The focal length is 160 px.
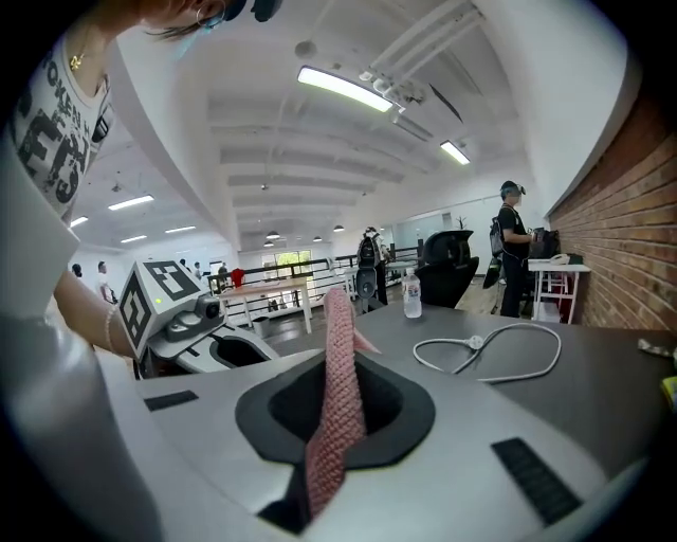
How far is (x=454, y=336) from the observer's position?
41.4cm

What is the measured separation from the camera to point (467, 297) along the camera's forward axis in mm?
2687

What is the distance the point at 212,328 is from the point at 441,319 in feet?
2.246

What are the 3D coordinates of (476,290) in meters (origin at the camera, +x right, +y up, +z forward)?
(3.099, -0.499, 2.963)

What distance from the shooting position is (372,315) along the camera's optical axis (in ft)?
2.297

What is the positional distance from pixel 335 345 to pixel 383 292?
2537 millimetres

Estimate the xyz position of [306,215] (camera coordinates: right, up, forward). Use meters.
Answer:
(-1.169, 1.819, 5.211)

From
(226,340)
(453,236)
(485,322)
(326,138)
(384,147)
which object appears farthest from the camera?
(384,147)

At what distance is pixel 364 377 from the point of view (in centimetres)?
7.3

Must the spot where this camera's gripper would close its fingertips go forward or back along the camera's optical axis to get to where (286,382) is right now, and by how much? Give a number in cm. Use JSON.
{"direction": "back", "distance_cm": 4.9}

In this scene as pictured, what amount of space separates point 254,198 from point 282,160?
1718 millimetres

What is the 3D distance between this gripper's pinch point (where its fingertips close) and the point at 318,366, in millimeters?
28

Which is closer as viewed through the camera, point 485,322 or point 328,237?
point 485,322

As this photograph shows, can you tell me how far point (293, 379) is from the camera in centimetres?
6.1

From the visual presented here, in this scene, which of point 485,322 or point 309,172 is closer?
point 485,322

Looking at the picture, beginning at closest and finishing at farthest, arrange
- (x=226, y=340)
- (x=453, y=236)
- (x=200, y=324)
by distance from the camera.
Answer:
(x=200, y=324) → (x=226, y=340) → (x=453, y=236)

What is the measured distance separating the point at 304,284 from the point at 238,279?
1.358 m

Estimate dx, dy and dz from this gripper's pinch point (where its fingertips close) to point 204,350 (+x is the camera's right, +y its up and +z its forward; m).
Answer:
(-0.120, -0.024, 0.006)

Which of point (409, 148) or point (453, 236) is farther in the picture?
point (409, 148)

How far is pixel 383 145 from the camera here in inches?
119.84

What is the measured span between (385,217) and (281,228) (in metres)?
3.566

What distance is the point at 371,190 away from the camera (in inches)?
205.96

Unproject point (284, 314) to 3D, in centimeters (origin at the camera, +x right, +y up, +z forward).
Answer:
(-117.2, -96.1, 313.1)

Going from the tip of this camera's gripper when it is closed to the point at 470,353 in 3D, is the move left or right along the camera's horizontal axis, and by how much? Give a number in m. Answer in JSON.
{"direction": "right", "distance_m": 0.344}

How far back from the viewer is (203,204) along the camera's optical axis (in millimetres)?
2029

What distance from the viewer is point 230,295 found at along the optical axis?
1771mm

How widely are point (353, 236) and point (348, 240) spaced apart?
241mm
